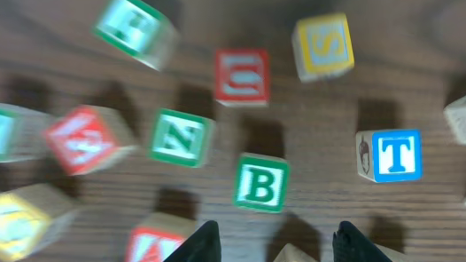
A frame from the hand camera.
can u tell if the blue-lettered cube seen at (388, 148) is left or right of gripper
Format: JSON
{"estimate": "right"}
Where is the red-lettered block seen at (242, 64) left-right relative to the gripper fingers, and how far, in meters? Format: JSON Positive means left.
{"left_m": 0.018}
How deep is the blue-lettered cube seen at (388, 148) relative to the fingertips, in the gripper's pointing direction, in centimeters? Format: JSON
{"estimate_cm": 8.2}
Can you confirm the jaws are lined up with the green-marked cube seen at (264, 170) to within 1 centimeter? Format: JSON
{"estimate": false}
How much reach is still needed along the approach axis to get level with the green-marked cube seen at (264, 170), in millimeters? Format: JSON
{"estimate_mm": 72}
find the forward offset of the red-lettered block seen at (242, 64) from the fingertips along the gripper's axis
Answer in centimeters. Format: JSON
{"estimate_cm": 9.8}
